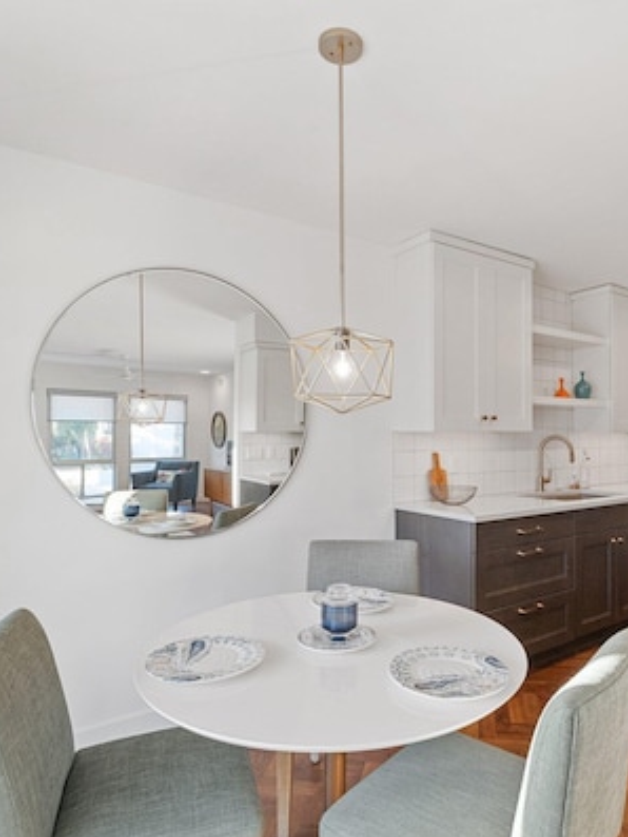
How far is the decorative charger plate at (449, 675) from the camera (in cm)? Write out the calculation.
Edges: (389, 672), (509, 672)
Actual span ≈ 27.9 cm
Apparent span = 509 - 389 = 120 px
Focal length ≈ 590 px
Depth = focal length · actual span / apparent span = 590 · 27.9 / 120 = 137.2 cm
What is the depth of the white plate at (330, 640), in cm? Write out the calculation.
Edges: (296, 638), (375, 640)
Actual span ≈ 21.1 cm
Apparent span = √((375 - 296)² + (640 - 638)²) = 79 px
Depth = focal length · actual span / apparent span = 590 · 21.1 / 79 = 157.6 cm
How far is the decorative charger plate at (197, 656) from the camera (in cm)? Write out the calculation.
Edges: (143, 666), (265, 653)
Actual span ≈ 30.3 cm
Apparent span = √((265 - 143)² + (666 - 653)²) = 123 px
Depth = focal length · actual span / apparent span = 590 · 30.3 / 123 = 145.3 cm
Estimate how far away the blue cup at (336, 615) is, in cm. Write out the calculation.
Edges: (339, 584), (339, 639)
Actual span ≈ 14.6 cm
Apparent span = 639 - 584 = 55 px
Depth = focal length · actual span / apparent span = 590 · 14.6 / 55 = 156.6 cm
